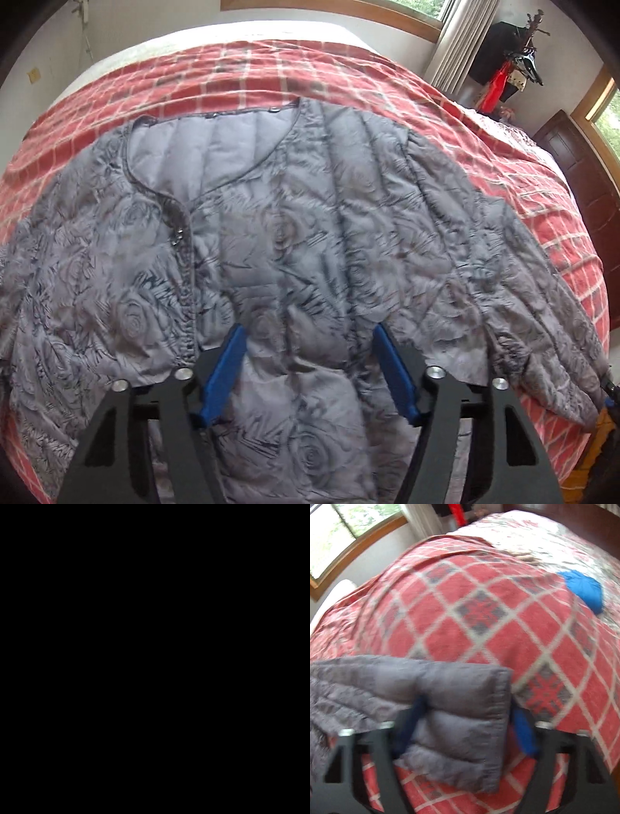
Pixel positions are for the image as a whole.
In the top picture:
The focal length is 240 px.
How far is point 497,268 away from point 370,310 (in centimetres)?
12.3

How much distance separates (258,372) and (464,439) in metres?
0.136

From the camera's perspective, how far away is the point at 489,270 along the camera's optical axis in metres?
0.148

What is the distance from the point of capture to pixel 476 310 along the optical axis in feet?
0.430

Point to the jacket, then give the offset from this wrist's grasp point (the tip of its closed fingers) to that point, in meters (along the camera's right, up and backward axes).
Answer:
(310,240), offset (0.001, 0.048, -0.007)

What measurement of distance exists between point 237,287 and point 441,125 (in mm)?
326

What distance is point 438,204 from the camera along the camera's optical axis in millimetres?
163

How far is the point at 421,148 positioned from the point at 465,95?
2.046m

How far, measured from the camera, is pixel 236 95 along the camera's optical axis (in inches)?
7.99

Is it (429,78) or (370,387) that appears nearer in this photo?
(370,387)

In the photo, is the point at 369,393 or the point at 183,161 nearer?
the point at 369,393

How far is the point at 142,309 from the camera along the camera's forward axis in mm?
106

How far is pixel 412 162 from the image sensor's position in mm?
172

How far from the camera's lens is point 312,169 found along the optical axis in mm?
159

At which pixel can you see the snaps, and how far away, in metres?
[179,237], 0.128 metres

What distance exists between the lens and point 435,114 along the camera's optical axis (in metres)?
0.265

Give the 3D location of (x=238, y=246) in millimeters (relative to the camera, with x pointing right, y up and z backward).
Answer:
(-40, 9, -130)

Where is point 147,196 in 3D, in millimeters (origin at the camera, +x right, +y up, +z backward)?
(-115, 47, -136)

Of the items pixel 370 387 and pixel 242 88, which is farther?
pixel 242 88
